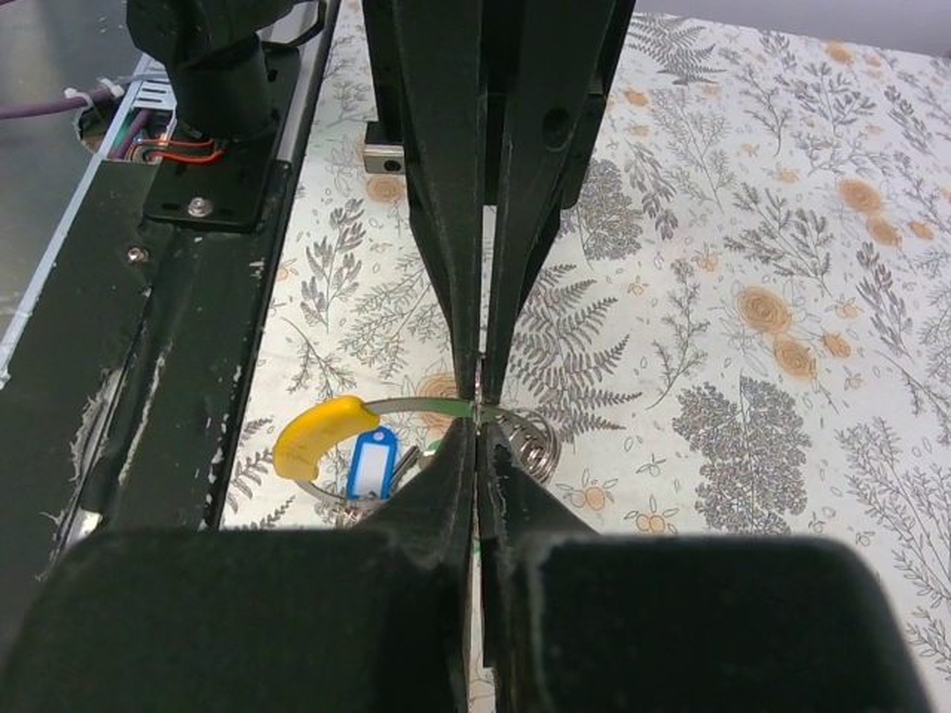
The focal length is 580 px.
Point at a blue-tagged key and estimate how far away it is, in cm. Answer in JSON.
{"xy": [375, 453], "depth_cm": 31.6}
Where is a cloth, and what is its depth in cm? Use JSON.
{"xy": [734, 337], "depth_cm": 39.4}
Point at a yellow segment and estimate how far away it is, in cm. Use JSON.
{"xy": [342, 416], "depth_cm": 17.9}
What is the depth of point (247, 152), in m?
0.40
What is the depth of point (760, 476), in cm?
34.4
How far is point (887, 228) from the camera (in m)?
0.48
